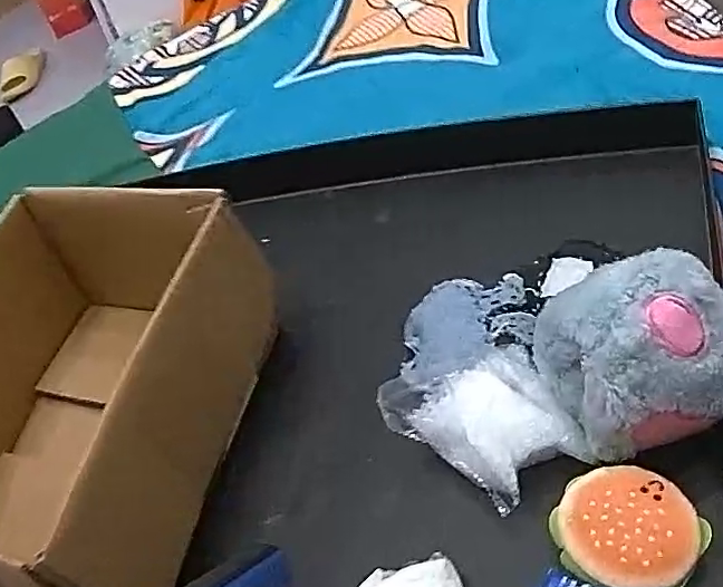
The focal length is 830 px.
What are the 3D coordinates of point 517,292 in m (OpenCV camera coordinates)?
(0.072, 0.000, 0.385)

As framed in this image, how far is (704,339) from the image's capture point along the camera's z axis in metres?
0.28

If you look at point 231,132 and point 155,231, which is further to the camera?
point 231,132

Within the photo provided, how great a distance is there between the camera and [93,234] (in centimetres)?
44.3

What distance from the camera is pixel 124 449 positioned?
31.9 cm

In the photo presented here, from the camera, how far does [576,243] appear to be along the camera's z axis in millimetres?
397

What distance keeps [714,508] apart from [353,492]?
0.520 feet

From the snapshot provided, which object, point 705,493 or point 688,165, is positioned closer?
point 705,493

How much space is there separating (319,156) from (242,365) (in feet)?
0.51

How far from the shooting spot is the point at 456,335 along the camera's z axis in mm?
380

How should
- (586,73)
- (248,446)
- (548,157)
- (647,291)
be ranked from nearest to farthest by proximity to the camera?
(647,291), (248,446), (548,157), (586,73)

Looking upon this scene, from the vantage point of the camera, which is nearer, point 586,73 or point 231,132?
point 586,73

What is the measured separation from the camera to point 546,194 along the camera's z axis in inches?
17.50

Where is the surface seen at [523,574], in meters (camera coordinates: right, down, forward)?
(0.062, 0.111, 0.313)

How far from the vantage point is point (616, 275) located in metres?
0.29

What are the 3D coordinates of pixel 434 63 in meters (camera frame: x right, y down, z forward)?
(0.048, -0.167, 0.590)

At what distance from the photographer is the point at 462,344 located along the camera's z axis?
377 mm

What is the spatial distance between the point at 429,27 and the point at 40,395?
39.0 centimetres

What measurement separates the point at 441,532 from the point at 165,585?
121 millimetres

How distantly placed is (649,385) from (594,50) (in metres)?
0.32

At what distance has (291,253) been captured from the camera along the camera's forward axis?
0.49m

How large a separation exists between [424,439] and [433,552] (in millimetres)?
49

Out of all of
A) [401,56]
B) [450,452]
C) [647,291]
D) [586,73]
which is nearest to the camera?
[647,291]
